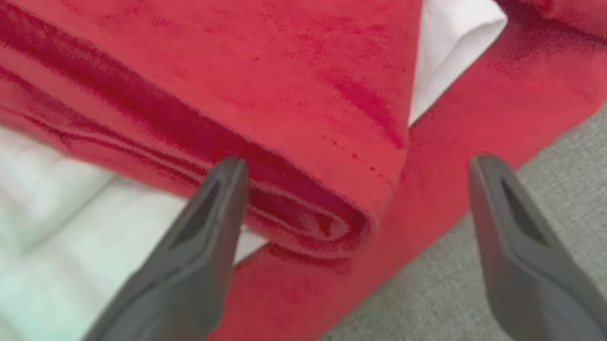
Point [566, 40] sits 7.1 inches from the camera.
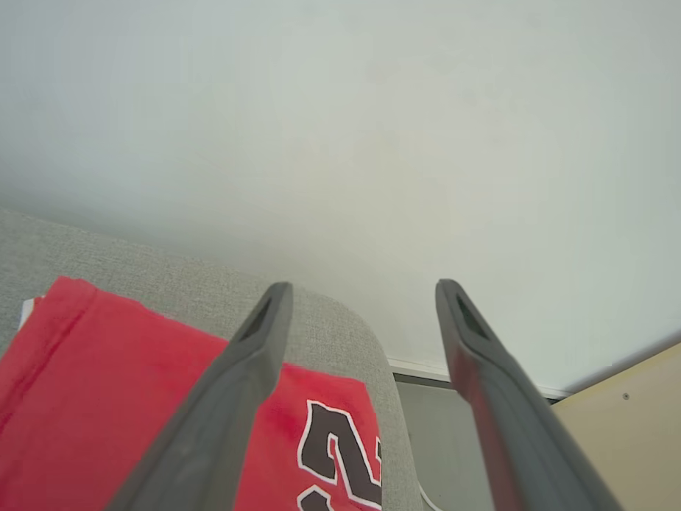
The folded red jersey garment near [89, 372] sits 6.4 inches from the camera.
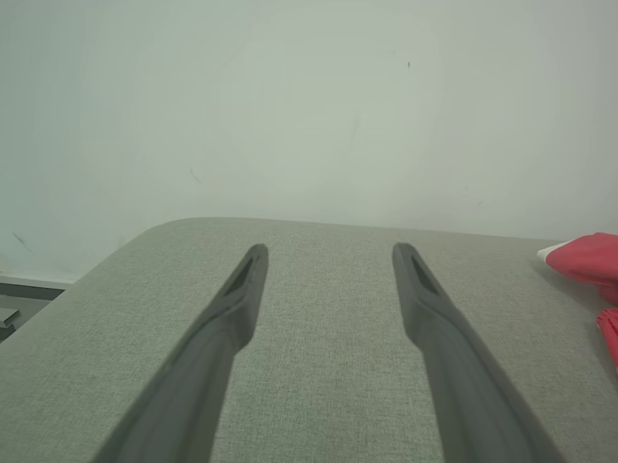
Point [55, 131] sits 25.5 inches from the camera.
